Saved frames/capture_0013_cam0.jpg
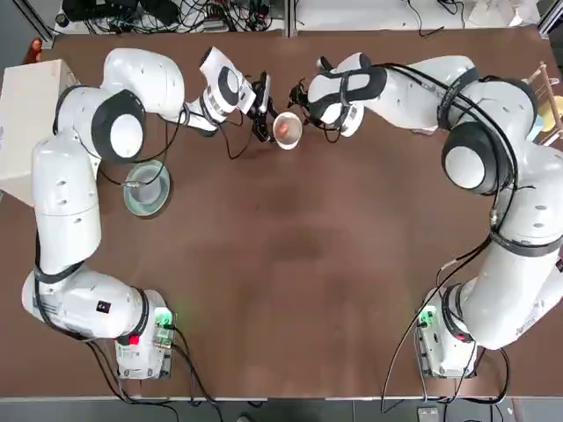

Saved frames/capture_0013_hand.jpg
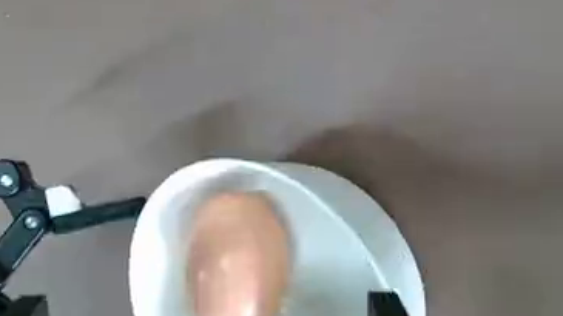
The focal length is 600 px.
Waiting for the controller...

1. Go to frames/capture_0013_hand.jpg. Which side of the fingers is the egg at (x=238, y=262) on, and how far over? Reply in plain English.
Best guess: 0.6 cm right.
